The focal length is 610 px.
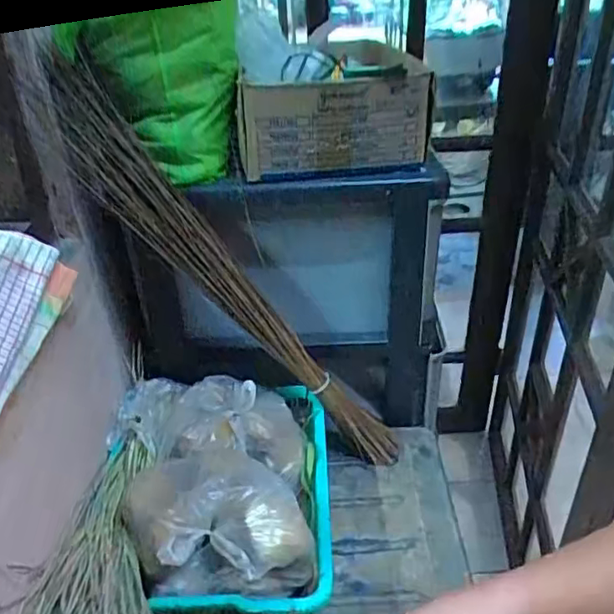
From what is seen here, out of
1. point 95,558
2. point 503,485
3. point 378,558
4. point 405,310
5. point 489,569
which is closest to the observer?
point 95,558

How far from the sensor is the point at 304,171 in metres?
0.845

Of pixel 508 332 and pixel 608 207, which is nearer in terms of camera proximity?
pixel 608 207

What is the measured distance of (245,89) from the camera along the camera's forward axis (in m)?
0.782

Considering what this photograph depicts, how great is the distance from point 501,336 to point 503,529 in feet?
1.745

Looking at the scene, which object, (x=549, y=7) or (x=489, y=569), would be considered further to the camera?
(x=489, y=569)

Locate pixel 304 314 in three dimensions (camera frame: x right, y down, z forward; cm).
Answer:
(-0.5, 1.1, 95.5)

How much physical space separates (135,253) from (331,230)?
0.283 meters

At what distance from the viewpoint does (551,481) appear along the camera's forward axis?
4.352ft

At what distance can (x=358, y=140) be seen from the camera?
0.820m

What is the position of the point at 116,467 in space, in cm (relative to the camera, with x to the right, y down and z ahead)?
(-25.8, 21.7, 82.1)

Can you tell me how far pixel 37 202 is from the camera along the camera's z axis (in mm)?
765

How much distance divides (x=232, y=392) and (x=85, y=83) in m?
0.455

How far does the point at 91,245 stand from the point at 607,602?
0.703m

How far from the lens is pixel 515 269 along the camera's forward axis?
1667 millimetres

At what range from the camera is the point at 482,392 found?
1.849 m

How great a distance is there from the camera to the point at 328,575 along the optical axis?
2.323ft

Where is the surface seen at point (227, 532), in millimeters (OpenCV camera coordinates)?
(-90, 255, 687)

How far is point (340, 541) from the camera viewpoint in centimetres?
85.1

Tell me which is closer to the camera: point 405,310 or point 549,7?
point 405,310

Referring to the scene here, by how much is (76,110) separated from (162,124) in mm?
117

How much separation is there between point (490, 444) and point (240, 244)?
1253 mm

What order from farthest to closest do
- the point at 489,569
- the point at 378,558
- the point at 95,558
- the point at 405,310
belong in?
the point at 489,569, the point at 405,310, the point at 378,558, the point at 95,558
